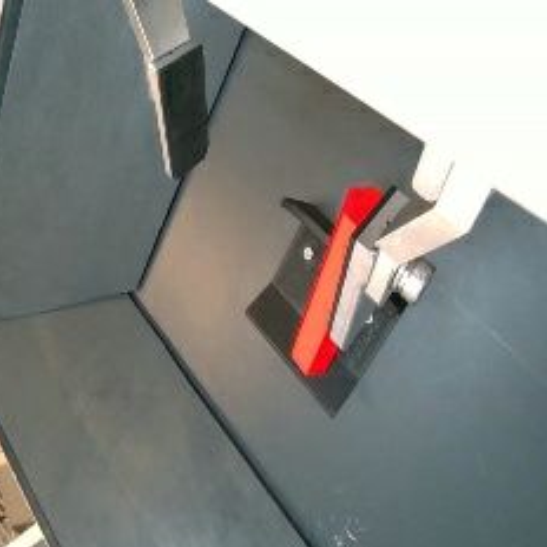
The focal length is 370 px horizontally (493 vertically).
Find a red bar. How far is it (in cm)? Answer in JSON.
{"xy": [314, 350], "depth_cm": 33.0}
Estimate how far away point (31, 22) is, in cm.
36.9
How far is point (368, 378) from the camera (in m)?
0.365
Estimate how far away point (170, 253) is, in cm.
47.8
